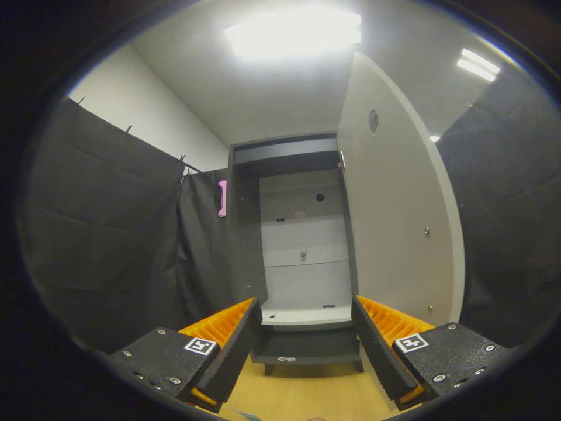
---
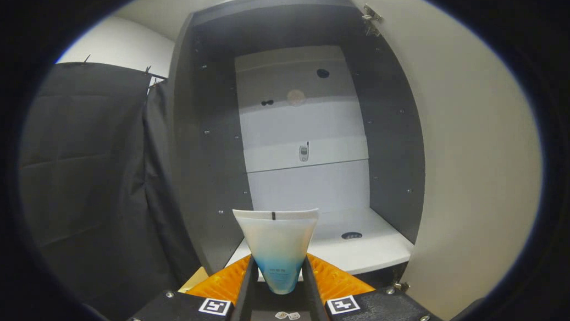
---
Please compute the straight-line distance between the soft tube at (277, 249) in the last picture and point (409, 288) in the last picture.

~28.1 cm

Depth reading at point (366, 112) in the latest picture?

It's about 41.5 cm away.

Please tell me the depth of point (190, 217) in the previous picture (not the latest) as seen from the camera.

About 119.0 cm.

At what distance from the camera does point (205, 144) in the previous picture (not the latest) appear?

The camera is 223.8 cm from point (205, 144) in the previous picture (not the latest).

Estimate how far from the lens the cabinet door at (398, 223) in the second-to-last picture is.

That's 21.7 cm.

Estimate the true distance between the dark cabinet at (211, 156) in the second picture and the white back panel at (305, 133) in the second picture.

About 26.0 cm apart.

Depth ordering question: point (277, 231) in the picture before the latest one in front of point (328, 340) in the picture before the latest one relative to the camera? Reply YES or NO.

NO

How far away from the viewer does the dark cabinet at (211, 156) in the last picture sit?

Depth: 30.7 cm.

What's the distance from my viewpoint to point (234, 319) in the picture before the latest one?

Approximately 11.4 cm.

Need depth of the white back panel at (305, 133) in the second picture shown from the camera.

Somewhere near 47.5 cm.

